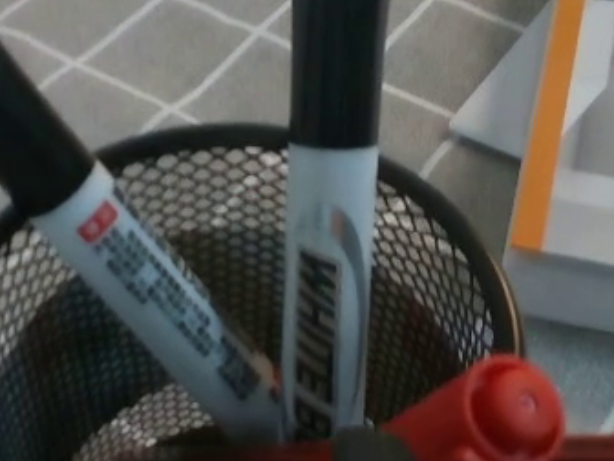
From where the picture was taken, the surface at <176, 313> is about 20.1 centimetres away.
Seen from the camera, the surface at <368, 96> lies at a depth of 17.2 centimetres.
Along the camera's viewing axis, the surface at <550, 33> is 33.9 centimetres out.
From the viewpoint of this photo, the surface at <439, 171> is 33.6 centimetres away.
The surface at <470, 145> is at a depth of 34.3 centimetres.
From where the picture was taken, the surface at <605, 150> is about 30.5 centimetres away.
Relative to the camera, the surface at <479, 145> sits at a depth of 34.3 centimetres.
